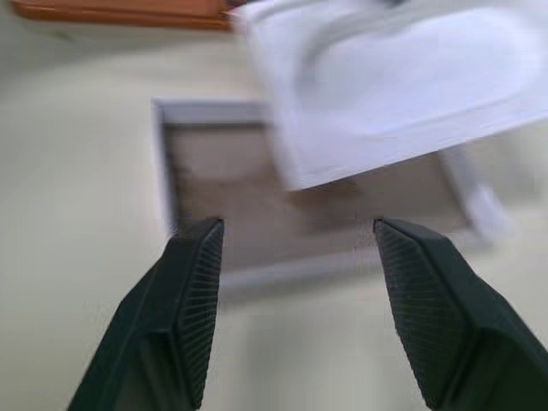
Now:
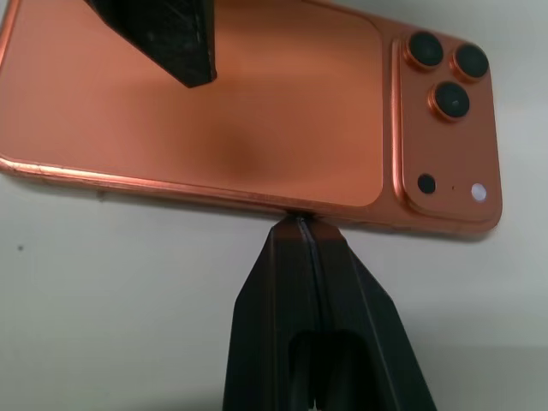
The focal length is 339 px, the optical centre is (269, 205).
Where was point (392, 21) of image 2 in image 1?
out of view
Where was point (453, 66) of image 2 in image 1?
out of view
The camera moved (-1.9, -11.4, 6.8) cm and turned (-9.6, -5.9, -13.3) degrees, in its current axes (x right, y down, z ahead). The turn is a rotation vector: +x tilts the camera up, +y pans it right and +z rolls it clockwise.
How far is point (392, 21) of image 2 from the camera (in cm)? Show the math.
Same point in image 1: out of view, so can't triangulate
Depth ≈ 11.9 cm
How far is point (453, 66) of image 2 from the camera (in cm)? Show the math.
Same point in image 1: out of view, so can't triangulate
Depth ≈ 11.5 cm
